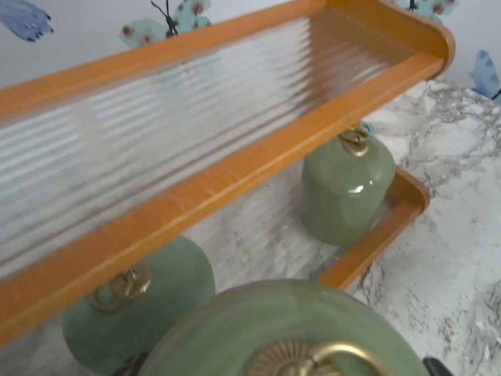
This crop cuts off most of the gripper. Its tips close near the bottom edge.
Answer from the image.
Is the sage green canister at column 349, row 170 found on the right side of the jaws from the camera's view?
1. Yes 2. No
1. Yes
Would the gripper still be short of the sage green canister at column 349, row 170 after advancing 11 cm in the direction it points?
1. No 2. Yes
2. Yes
